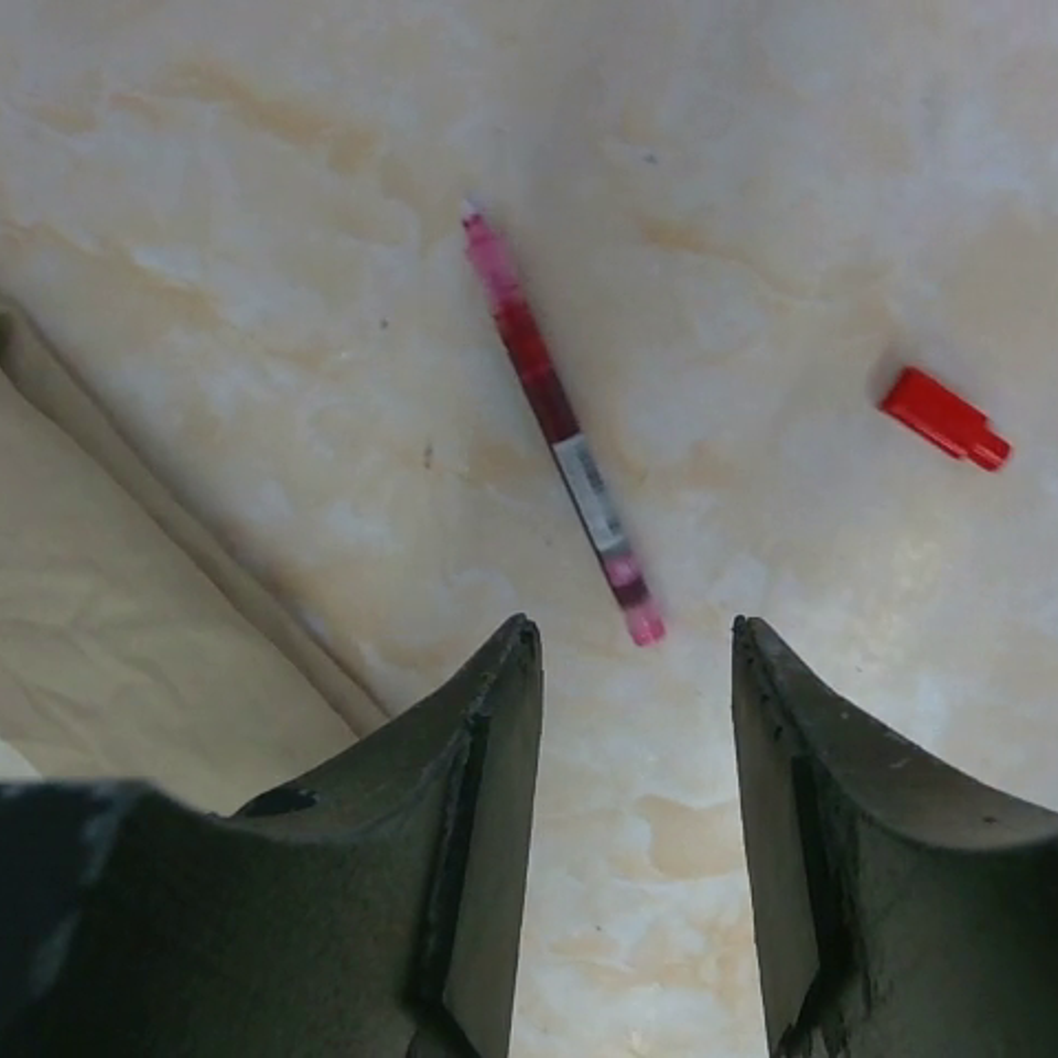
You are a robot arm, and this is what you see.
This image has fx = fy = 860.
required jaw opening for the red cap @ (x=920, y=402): 0.5 inches
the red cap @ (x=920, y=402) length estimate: 1.3 inches
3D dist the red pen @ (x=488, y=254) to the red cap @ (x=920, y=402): 4.4 inches
